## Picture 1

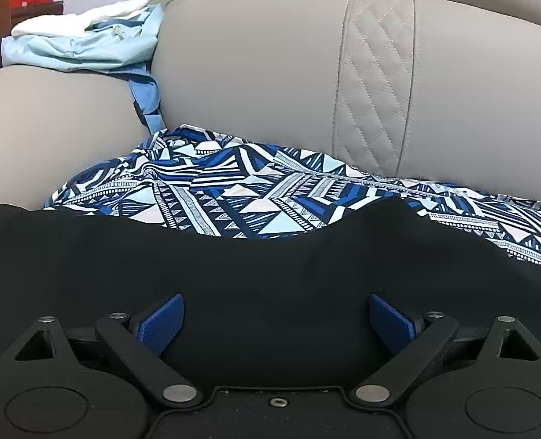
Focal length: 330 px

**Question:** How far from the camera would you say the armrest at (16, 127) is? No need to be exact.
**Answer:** About 12 inches.

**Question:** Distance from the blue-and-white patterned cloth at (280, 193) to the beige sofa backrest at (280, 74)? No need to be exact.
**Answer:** I get 7 inches.

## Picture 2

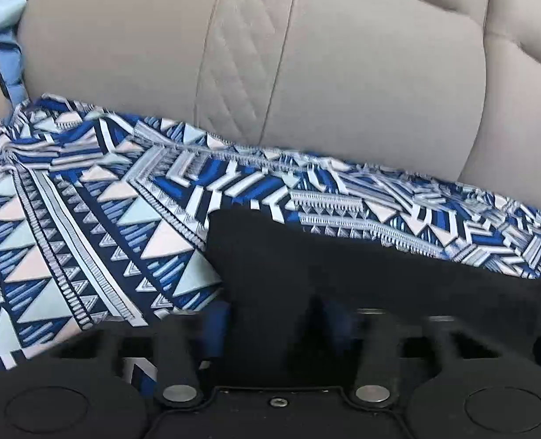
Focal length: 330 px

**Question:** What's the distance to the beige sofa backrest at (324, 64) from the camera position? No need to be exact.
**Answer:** It's roughly 13 inches from the lens.

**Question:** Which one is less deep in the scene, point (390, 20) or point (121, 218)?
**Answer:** Point (121, 218), I think.

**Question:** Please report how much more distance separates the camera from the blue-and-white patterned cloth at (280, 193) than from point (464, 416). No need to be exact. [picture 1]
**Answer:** Around 10 inches deeper.

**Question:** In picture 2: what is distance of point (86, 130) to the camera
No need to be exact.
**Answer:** 12 inches from the camera.

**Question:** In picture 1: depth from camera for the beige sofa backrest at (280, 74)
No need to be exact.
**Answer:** Maybe 15 inches.

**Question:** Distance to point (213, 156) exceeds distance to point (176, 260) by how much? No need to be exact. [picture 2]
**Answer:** Around 5 inches deeper.

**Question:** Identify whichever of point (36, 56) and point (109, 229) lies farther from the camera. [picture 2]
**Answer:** Point (36, 56) is more distant.

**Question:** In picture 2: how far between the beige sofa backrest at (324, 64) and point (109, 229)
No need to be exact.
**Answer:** ~11 inches

